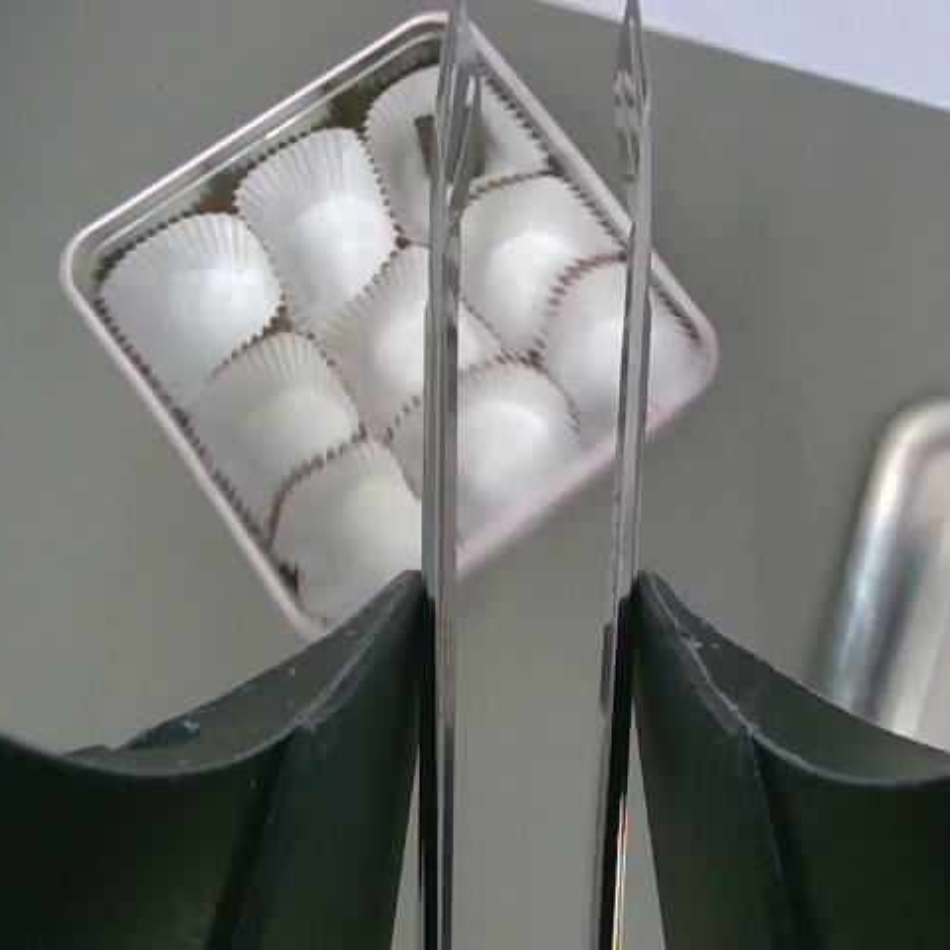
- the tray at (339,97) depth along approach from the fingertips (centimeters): 24
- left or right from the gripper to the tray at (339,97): left
